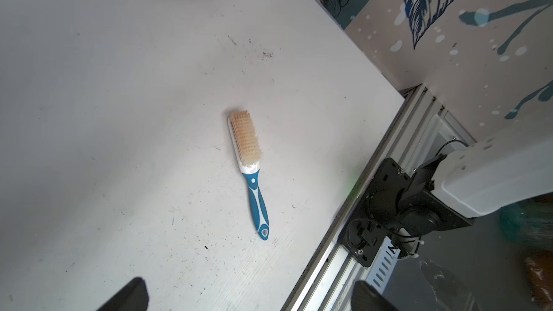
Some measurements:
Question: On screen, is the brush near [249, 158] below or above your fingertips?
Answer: above

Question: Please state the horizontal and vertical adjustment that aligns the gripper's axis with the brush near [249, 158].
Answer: left by 0.1 in, down by 1.6 in

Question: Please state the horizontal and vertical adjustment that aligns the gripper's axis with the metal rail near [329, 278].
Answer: right by 5.1 in, down by 8.8 in

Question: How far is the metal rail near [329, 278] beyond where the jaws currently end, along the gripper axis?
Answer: ~6.9 in

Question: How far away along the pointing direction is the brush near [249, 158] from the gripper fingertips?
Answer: ~8.9 in

